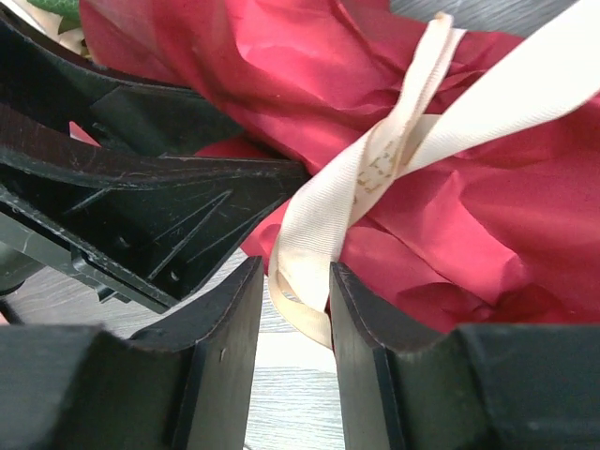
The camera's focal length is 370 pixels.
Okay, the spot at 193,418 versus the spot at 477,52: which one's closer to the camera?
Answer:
the spot at 193,418
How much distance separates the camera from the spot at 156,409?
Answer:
5.1cm
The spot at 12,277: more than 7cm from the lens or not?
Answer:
yes
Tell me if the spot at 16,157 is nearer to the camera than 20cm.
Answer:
yes
